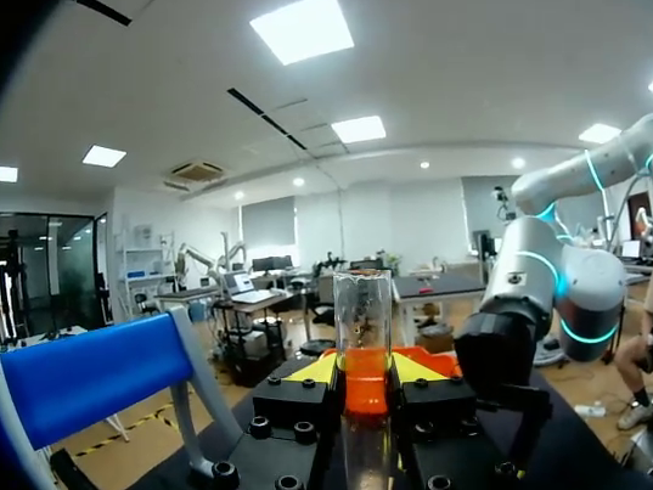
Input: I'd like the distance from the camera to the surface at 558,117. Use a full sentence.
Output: From the viewpoint of this photo, the surface at 558,117 is 1.96 meters away.
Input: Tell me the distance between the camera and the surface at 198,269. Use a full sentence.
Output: The image puts the surface at 198,269 at a depth of 4.82 meters.
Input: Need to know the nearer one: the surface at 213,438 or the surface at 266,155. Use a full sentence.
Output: Of the surface at 213,438 and the surface at 266,155, the one in front from the camera's view is the surface at 213,438.
